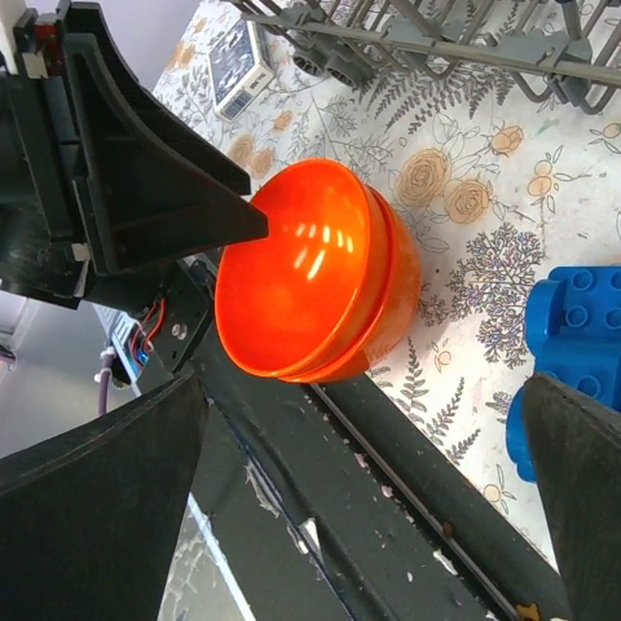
Operator: Do I correct left or right to get aligned with the orange bowl @ (300, 285)?
Robot: My answer: left.
Operator: distance camera the orange bowl @ (300, 285)
No need to be exact.
Robot: Roughly 31 cm.
